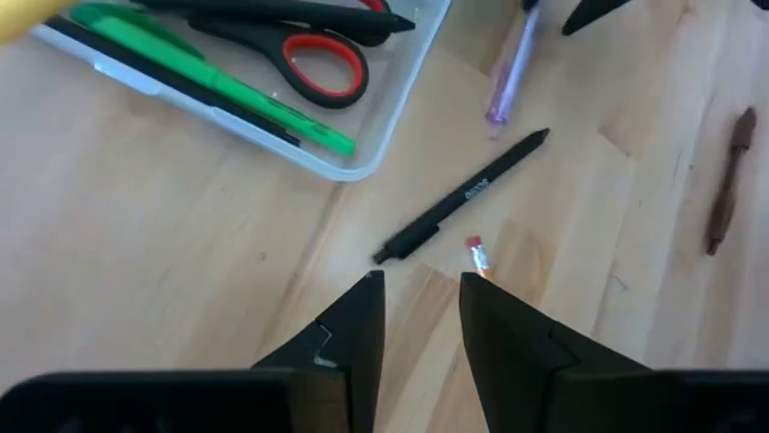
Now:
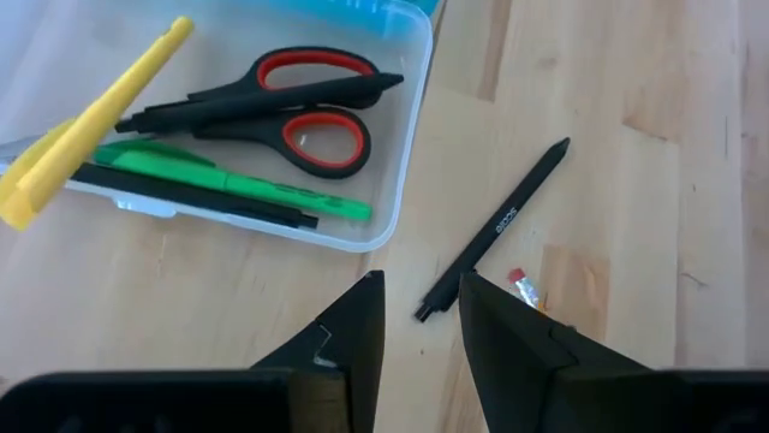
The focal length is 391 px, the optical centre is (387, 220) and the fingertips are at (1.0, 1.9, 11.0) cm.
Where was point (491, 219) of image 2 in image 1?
[463, 184]
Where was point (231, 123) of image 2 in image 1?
[230, 20]
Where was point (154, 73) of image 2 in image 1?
out of view
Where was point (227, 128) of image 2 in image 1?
[226, 24]
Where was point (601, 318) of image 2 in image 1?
[537, 297]
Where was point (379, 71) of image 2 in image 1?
[391, 11]
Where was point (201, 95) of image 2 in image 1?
out of view
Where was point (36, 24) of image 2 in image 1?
out of view
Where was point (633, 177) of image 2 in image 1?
[594, 181]
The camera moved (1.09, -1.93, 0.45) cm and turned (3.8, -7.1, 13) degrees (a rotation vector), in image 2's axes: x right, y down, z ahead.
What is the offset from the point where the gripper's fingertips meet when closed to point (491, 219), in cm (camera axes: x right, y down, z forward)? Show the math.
Match in image 1: (463, 184)
Lens distortion: small
Corrected for the turn = (463, 184) rotated by (-3.8, 7.1, -13) degrees = (506, 187)
Disparity in y = 187 − 219 = -32 px
Pixels from centre = 187 − 220 = -33 px
Depth = (focal length × move down − pixels from centre × move ahead) ÷ disparity = (391 × (-1.93) − (-33) × 0.45) ÷ (-32) = (-754.63 − (-14.85)) ÷ (-32) = -739.78 ÷ (-32) = 23.1 cm
Right of the camera = (x − centre x) × depth ÷ focal length = (491 − 387) × 23.1 ÷ 391 = 6.1 cm
Down from the camera = (y − centre y) × depth ÷ focal length = (219 − 220) × 23.1 ÷ 391 = -0.1 cm
From the fingertips = (right, down, depth) − fingertips = (6.1, -0.1, 23.1) − (1.0, 1.9, 11.0) = (5.1, -2.0, 12.1) cm
Between the fingers? no
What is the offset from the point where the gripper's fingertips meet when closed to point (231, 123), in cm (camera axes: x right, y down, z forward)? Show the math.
Match in image 1: (230, 20)
Lens distortion: small
Corrected for the turn = (230, 20) rotated by (-3.8, 7.1, -13) degrees = (252, 91)
Disparity in y = 91 − 123 = -32 px
Pixels from centre = 91 − 220 = -129 px
Depth = (focal length × move down − pixels from centre × move ahead) ÷ disparity = (391 × (-1.93) − (-129) × 0.45) ÷ (-32) = (-754.63 − (-58.05)) ÷ (-32) = -696.58 ÷ (-32) = 21.8 cm
Right of the camera = (x − centre x) × depth ÷ focal length = (231 − 387) × 21.8 ÷ 391 = -8.7 cm
Down from the camera = (y − centre y) × depth ÷ focal length = (123 − 220) × 21.8 ÷ 391 = -5.4 cm
From the fingertips = (right, down, depth) − fingertips = (-8.7, -5.4, 21.8) − (1.0, 1.9, 11.0) = (-9.7, -7.3, 10.8) cm
Between the fingers? no
